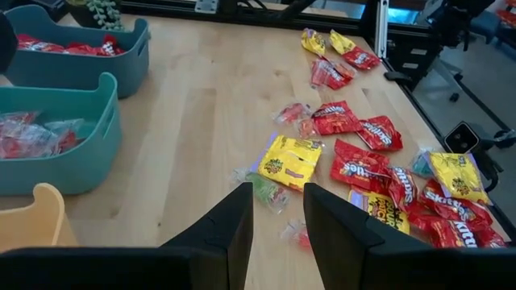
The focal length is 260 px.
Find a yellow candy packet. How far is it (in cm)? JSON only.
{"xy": [285, 165], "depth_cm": 34.0}
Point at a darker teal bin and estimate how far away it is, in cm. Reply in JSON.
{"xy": [42, 69], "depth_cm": 35.0}
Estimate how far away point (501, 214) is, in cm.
34.0
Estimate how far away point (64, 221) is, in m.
0.20
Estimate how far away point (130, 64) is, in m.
0.37
